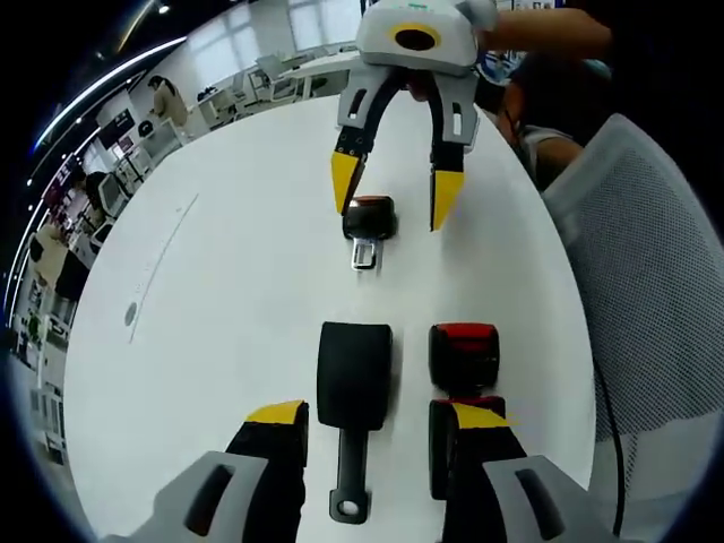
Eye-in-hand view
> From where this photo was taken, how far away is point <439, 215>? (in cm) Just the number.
16.7
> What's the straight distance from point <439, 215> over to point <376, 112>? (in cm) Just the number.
9.5
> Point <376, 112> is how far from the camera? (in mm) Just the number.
146
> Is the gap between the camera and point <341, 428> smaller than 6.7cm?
nope
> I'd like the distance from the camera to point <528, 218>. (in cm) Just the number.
23.7
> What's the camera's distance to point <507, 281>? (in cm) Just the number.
20.4
